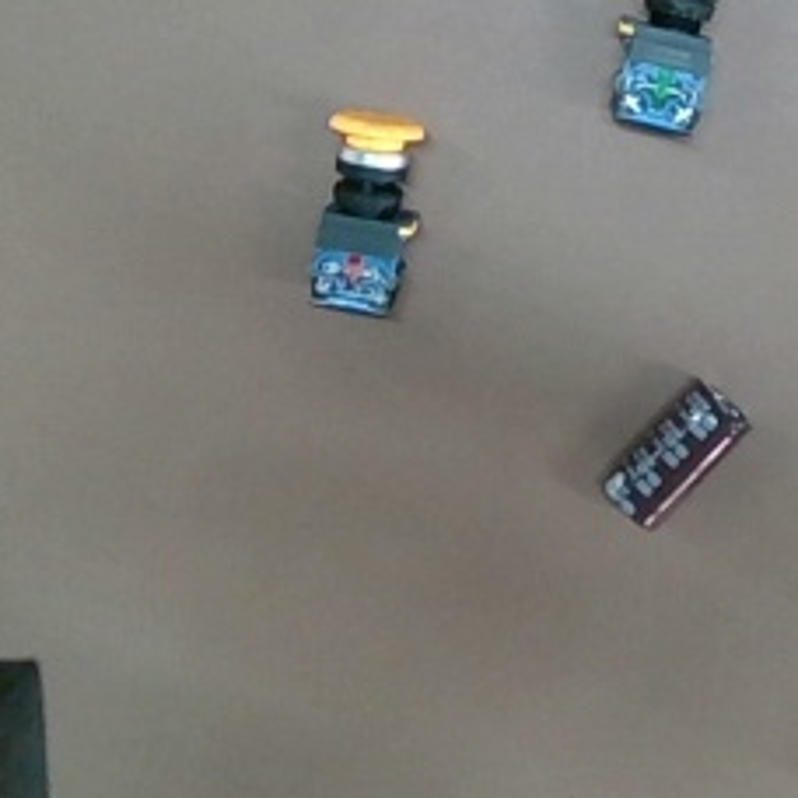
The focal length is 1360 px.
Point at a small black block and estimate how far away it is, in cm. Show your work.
Location: (680, 453)
Edge pixels: (617, 509), (726, 400)
Size in pixels = sqrt((726 - 617)^2 + (509 - 400)^2) = 154 px
Real size: about 6.4 cm
Depth = focal length * real size / size in pixels = 1360 * 6.4 / 154 = 56.5 cm
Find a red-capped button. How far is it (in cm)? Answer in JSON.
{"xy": [673, 33], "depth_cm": 53.4}
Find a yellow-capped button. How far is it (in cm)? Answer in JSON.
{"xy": [365, 208], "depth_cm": 55.1}
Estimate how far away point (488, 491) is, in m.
0.59
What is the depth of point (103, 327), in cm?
58.4
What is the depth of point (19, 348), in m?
0.59
